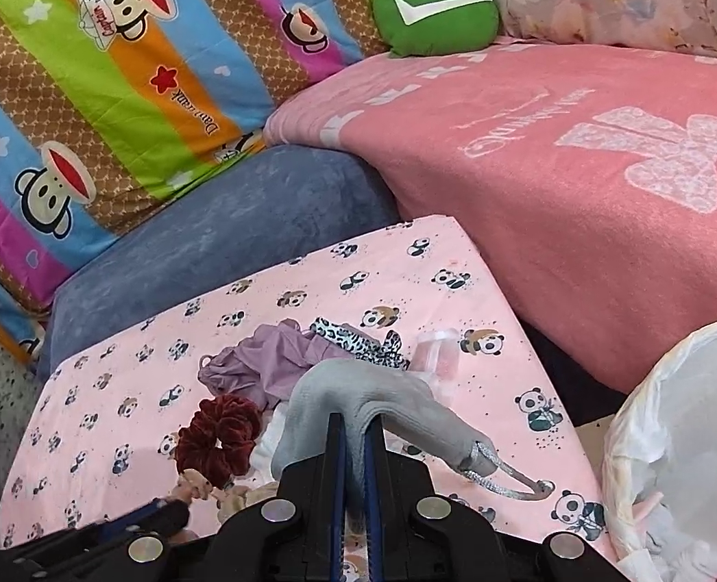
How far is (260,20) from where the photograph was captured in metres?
0.874

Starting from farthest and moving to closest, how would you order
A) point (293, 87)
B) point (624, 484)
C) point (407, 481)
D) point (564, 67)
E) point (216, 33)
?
1. point (293, 87)
2. point (216, 33)
3. point (564, 67)
4. point (624, 484)
5. point (407, 481)

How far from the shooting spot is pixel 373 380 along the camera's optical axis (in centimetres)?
14.0

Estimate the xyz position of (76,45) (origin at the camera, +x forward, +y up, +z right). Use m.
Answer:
(0.649, 0.544, -0.595)

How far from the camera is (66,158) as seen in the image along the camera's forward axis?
0.752m

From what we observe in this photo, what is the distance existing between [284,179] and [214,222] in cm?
15.7

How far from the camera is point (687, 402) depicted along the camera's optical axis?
0.265 metres

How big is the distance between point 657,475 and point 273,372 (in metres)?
0.371

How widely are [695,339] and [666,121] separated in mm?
352

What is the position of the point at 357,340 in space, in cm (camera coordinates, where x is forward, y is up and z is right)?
(30.8, -3.6, -0.1)

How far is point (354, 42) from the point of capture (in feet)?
3.448

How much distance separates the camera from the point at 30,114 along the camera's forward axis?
656 mm

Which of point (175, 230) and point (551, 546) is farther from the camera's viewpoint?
point (175, 230)

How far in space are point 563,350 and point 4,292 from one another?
3.679 ft

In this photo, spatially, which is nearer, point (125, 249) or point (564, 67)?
point (564, 67)

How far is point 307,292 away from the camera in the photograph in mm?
455

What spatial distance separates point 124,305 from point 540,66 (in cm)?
88.7

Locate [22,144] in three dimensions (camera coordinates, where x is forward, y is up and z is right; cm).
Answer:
(67.0, 34.0, -72.4)

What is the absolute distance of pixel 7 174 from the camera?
2.194 feet

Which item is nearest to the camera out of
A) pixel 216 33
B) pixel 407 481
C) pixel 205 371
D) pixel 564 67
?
pixel 407 481

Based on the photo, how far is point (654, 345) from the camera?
34.3 centimetres

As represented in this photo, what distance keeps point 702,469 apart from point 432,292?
0.341 m
